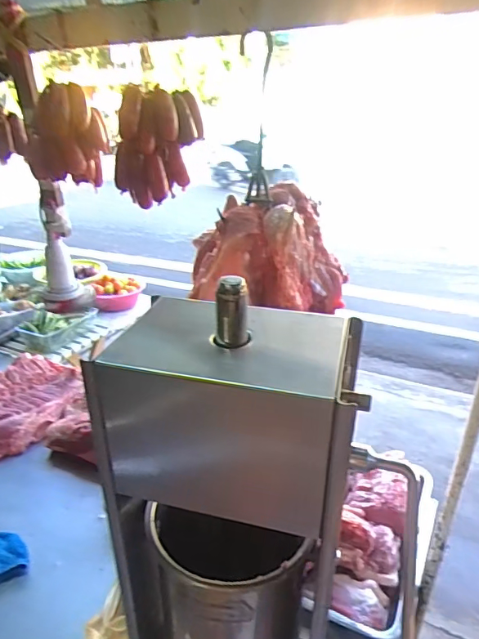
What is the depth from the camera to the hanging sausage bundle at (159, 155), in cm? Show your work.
Edges: (157, 86), (157, 204)
Actual size across the view ≈ 17.7 cm
Size in pixels = 204 - 86 = 118 px
Focal length ≈ 460 px
Depth = focal length × actual size / size in pixels = 460 × 17.7 / 118 = 69.0 cm
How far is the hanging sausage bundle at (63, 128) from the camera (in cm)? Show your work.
Edges: (76, 83), (76, 184)
Actual size across the view ≈ 16.4 cm
Size in pixels = 184 - 83 = 101 px
Depth = focal length × actual size / size in pixels = 460 × 16.4 / 101 = 74.7 cm
